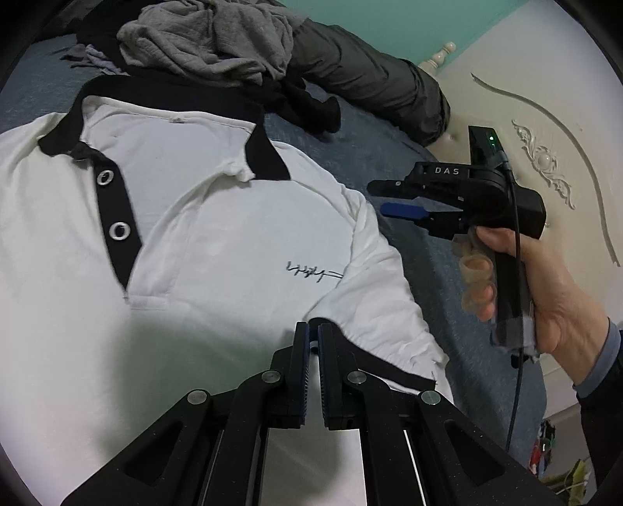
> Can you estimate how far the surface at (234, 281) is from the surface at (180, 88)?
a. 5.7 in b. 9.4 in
b.
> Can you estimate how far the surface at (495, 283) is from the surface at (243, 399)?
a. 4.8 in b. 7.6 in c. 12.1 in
b.
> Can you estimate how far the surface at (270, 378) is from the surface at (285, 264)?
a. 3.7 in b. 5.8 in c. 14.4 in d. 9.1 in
a.
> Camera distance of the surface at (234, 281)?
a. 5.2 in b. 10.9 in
a.
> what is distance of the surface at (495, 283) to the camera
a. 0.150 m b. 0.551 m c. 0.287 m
a.
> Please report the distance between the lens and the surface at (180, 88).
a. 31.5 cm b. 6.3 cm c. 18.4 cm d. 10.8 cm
c.
